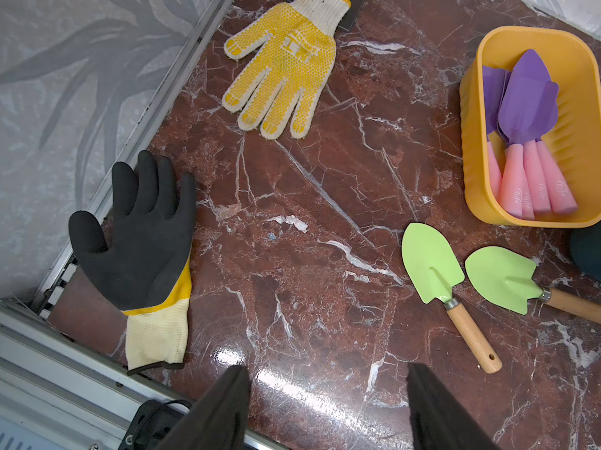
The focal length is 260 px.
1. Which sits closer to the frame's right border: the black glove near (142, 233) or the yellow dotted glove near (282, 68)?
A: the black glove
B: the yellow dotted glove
B
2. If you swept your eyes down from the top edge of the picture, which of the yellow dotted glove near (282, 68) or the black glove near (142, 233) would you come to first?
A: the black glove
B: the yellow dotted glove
B
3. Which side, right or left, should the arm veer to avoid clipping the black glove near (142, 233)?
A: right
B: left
A
